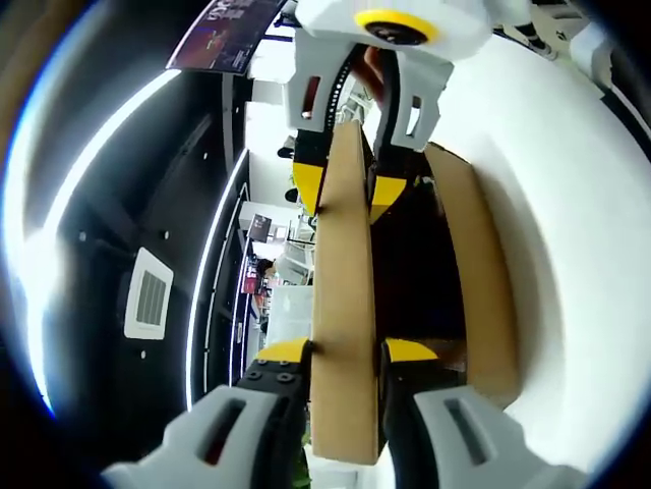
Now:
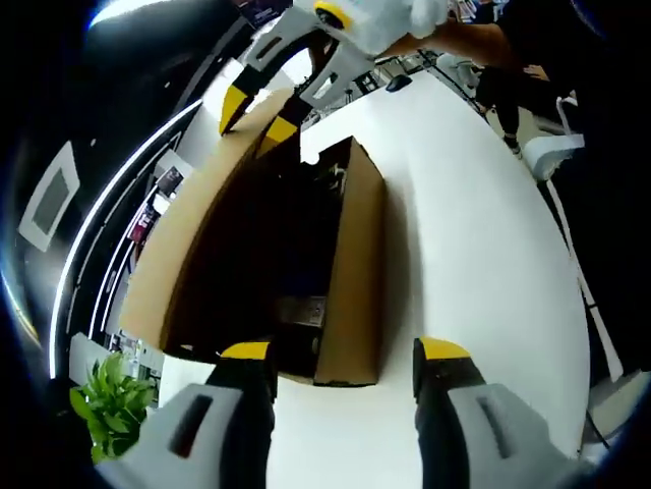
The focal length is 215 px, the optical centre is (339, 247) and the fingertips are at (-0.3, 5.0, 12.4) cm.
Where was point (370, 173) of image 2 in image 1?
[456, 167]
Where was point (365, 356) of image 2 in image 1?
[510, 369]
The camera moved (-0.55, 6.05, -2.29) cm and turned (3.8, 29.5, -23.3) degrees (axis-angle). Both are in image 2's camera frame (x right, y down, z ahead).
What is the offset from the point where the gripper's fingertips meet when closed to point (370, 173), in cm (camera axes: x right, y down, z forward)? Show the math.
Match in image 1: (456, 167)
Lens distortion: significant, but it mostly cancels in the depth
Without the rotation = (456, 167) rotated by (-3.8, -29.5, 23.3) degrees = (353, 217)
Parallax in y = 217 - 173 = 44 px
Pixels from centre = 217 - 247 = -30 px
Depth = (focal length * move down - pixels from centre * move ahead) / parallax = (215 * 6.05 - (-30) * (-2.29)) / 44 = (1300.75 - 68.7) / 44 = 1232.05 / 44 = 28.0 cm
Right of the camera ~ 4.2 cm
Down from the camera ~ -10.0 cm
Offset = (right, down, depth) - fingertips = (4.2, -10.0, 28.0) - (-0.3, 5.0, 12.4) = (4.5, -15.0, 15.6) cm
Between the fingers? no
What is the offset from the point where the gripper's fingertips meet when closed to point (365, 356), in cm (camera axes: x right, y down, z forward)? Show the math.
Match in image 1: (510, 369)
Lens distortion: too large to triangulate
Depth by eye ~ 16.9 cm
Right of the camera ~ 2.2 cm
Down from the camera ~ 9.5 cm
Offset = (right, down, depth) - fingertips = (2.2, 9.5, 16.9) - (-0.3, 5.0, 12.4) = (2.5, 4.5, 4.5) cm
Between the fingers? no
